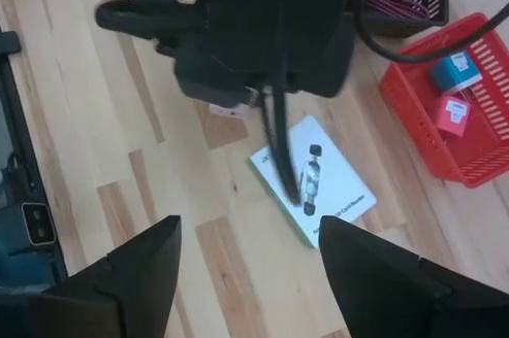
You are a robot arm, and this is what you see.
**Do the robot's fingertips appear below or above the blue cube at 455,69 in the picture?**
In the picture, the robot's fingertips are below the blue cube at 455,69.

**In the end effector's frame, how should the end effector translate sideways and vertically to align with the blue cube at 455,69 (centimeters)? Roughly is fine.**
It's 24 centimeters to the right and 3 centimeters up.

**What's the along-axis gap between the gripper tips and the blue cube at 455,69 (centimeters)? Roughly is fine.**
The blue cube at 455,69 is 28 centimeters ahead.

